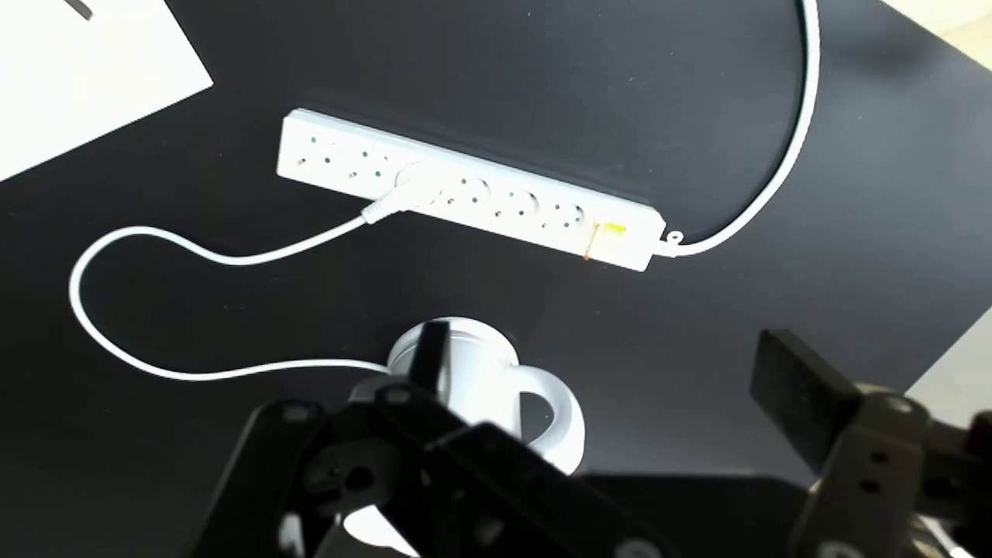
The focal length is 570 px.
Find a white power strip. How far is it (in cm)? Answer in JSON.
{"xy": [346, 157], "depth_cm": 46.7}
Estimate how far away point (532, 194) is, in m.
0.472
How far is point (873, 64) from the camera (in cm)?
47.2
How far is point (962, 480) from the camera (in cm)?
11.2
